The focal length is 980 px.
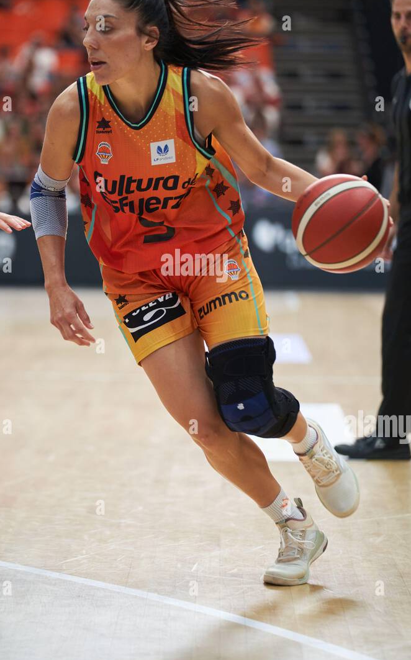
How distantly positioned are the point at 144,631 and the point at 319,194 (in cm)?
149

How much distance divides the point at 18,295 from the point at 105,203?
822 cm

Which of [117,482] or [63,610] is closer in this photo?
[63,610]

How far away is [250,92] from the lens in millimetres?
13988

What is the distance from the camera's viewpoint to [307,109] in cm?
1576

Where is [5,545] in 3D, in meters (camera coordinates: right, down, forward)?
(-0.75, 0.81, 3.68)

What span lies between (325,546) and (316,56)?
14092 millimetres

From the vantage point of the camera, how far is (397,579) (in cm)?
338

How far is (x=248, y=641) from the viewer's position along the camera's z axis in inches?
112

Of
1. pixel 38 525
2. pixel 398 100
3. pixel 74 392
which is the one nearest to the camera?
pixel 38 525

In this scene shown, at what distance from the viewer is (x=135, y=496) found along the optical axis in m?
4.33

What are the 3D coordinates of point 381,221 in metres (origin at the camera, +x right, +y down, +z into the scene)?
(0.58, -0.36, 3.24)

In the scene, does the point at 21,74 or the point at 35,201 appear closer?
the point at 35,201

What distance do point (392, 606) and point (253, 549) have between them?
0.68 metres

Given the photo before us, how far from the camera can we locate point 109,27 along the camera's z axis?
9.89 ft

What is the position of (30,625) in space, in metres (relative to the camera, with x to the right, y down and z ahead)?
(-0.52, 0.88, 2.94)

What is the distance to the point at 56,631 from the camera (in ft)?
9.50

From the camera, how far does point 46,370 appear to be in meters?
7.18

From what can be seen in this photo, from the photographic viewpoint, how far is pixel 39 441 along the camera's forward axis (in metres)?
5.24

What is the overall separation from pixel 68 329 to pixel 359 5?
14.6 metres

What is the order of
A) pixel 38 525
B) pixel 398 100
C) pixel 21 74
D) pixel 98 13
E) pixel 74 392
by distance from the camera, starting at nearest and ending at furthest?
pixel 98 13, pixel 38 525, pixel 398 100, pixel 74 392, pixel 21 74

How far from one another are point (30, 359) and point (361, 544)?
4386mm

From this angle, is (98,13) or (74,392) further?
(74,392)
